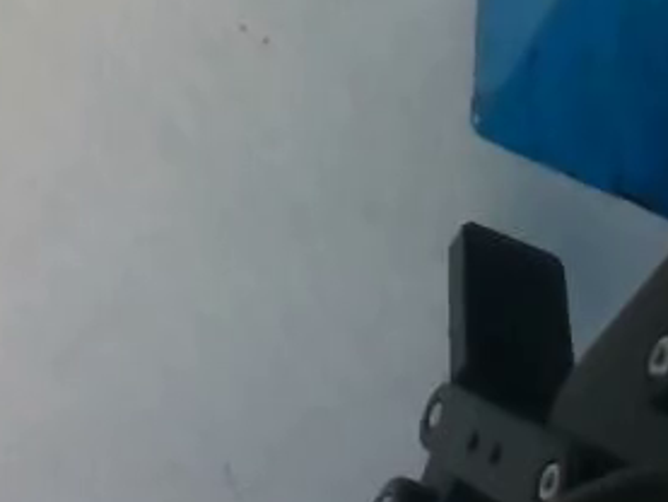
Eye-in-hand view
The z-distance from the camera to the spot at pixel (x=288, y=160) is thirty-two centimetres.
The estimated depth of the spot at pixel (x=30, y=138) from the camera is thirty-two centimetres.
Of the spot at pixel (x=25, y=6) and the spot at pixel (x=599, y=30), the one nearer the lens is the spot at pixel (x=599, y=30).
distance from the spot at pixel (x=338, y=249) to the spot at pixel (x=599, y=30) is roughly twelve centimetres
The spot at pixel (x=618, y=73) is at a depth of twenty-three centimetres.
